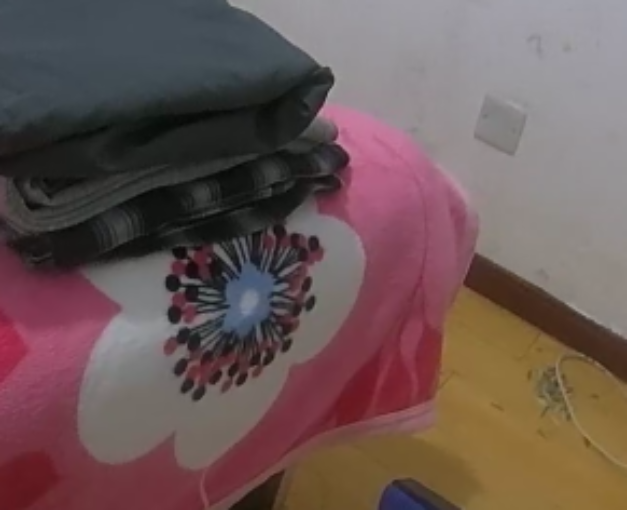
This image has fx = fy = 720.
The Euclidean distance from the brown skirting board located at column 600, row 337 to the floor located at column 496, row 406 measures 26.5 cm.
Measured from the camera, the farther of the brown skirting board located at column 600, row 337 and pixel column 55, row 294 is the brown skirting board located at column 600, row 337.
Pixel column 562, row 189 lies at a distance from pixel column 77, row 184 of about 98.4 cm.
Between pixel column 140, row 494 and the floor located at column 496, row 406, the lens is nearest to pixel column 140, row 494.
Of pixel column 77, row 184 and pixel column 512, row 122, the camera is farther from pixel column 512, row 122.
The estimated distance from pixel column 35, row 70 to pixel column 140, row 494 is 26.3 cm.
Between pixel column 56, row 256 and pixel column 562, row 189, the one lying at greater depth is pixel column 562, row 189.
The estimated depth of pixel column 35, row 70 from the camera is 33.5 cm.
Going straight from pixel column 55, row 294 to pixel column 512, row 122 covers 98.2 cm.
